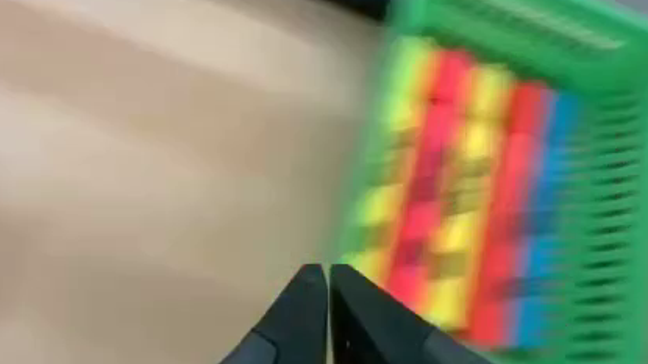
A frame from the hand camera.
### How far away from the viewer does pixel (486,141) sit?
~23.2 centimeters

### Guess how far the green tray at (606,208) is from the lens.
~21.8 centimeters

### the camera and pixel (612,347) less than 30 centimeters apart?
yes

